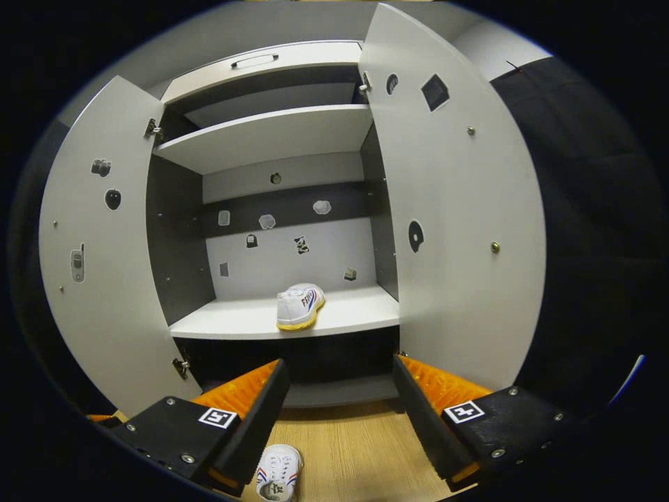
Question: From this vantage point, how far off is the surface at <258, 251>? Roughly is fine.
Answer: approx. 60 centimeters

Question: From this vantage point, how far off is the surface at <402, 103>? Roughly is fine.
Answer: approx. 21 centimeters

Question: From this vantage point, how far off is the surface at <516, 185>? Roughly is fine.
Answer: approx. 10 centimeters

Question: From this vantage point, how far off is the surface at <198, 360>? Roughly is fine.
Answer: approx. 41 centimeters

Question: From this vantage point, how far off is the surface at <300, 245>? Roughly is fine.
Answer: approx. 61 centimeters

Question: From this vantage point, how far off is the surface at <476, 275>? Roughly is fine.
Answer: approx. 15 centimeters

